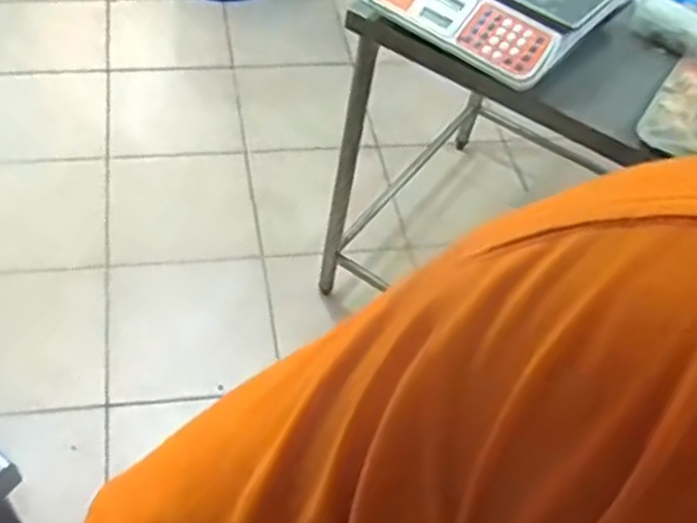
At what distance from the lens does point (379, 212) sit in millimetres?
2092

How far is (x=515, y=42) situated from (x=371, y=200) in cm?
95.1

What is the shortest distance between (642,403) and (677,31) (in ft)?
4.262

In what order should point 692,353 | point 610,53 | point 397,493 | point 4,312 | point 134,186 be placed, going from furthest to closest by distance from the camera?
point 134,186, point 4,312, point 610,53, point 397,493, point 692,353

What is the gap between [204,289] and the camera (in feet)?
6.081

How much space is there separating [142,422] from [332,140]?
115.8 cm

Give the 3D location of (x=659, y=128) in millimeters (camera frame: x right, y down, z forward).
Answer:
(460, -198, 1177)

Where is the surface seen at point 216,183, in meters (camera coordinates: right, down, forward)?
(-0.388, -0.227, 2.172)

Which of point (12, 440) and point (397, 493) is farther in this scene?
point (12, 440)

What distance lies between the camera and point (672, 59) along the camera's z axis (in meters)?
1.341

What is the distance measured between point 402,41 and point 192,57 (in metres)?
1.603

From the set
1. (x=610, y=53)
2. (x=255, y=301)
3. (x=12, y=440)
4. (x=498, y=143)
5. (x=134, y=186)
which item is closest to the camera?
(x=610, y=53)

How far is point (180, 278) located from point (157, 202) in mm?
345

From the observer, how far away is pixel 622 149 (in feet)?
3.755

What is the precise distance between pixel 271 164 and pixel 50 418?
3.197 feet

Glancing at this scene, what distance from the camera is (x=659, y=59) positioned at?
1.343 meters

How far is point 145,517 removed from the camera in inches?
11.71

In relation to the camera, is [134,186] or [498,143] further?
[498,143]

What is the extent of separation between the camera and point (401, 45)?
1.253 m

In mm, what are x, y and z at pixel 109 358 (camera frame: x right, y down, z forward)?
(-585, 238, 1780)

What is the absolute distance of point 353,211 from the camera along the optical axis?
6.790 ft

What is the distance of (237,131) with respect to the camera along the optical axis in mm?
2270

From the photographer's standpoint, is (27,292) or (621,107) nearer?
(621,107)
